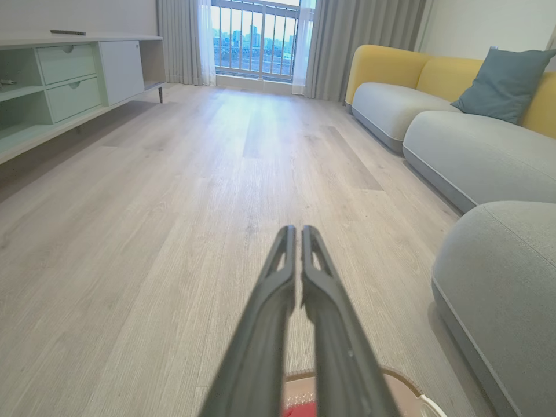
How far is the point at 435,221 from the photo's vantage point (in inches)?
45.10

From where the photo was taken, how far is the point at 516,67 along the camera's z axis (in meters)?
1.415

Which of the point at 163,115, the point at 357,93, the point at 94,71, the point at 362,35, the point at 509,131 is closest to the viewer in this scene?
the point at 509,131

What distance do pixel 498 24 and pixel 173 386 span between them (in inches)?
123.23

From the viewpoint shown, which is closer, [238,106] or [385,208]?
[385,208]

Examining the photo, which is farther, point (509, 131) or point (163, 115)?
point (163, 115)

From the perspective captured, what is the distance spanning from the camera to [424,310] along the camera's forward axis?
733 millimetres

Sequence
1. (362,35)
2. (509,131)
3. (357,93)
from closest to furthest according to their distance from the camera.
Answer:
(509,131)
(357,93)
(362,35)

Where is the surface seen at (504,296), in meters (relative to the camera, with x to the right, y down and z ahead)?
(0.392, 0.155, 0.452)

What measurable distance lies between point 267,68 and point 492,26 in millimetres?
2499

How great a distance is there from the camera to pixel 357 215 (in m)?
1.136

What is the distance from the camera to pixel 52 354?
0.584 metres

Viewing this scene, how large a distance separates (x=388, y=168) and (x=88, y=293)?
150.8cm

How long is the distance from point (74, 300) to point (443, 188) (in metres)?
1.432

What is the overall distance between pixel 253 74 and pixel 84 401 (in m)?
3.803

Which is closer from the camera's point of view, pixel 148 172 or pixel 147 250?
pixel 147 250

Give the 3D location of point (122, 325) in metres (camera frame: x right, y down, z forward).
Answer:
(-0.337, 0.255, 0.651)

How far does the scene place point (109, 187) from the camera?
3.825 feet

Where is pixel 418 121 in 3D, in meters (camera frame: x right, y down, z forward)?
(0.815, -0.506, 1.568)

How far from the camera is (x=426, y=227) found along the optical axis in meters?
1.098

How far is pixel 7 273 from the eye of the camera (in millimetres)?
748

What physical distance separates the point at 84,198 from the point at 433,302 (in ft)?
3.958

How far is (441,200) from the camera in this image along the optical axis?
1.331 metres
